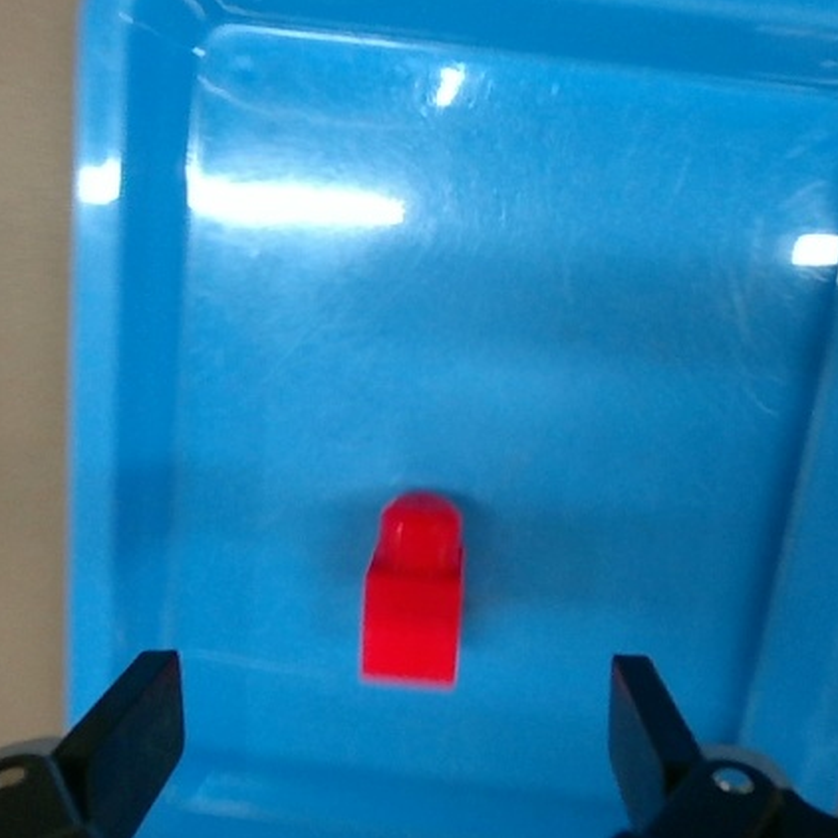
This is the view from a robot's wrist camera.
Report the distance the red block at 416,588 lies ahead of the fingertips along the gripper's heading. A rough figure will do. 0.07 meters
